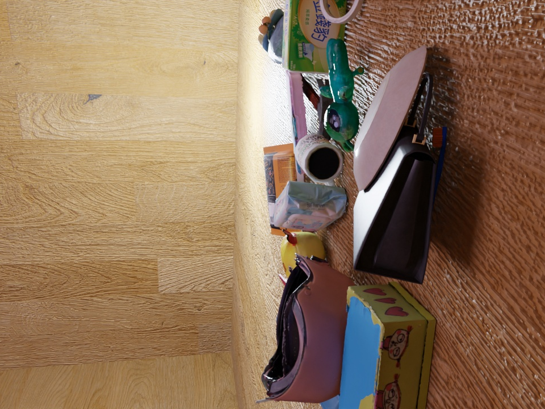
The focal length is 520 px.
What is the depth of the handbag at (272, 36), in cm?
116.5
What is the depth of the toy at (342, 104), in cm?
85.5
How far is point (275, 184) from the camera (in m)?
1.227
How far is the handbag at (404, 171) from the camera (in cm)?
57.6
